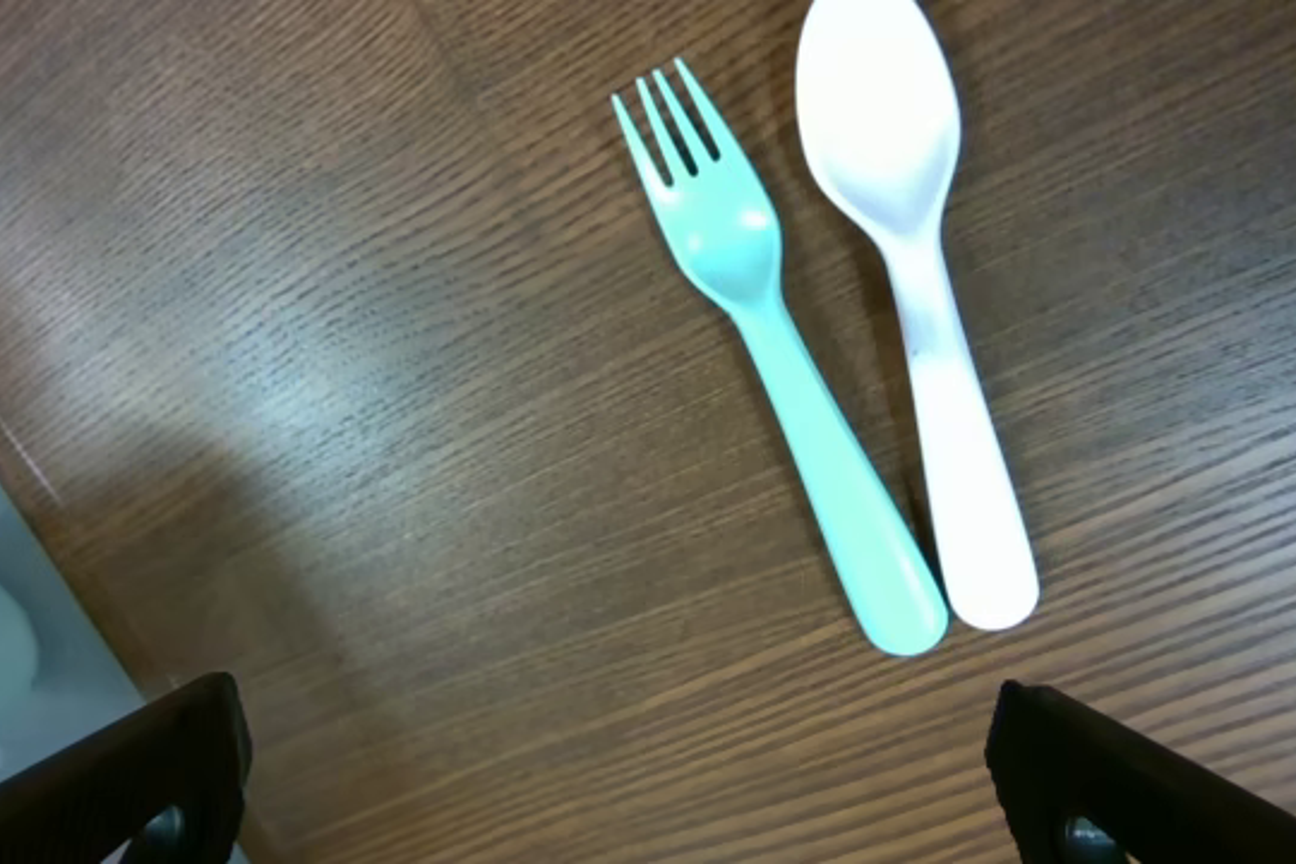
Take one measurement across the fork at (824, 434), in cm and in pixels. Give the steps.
Real size ≈ 14.1 cm
Edge pixels: (683, 152), (930, 646)
Apparent size = √((930 − 683)² + (646 − 152)²) = 552 px
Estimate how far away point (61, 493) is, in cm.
24.4
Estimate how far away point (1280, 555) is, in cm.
19.1
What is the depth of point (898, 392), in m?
0.193
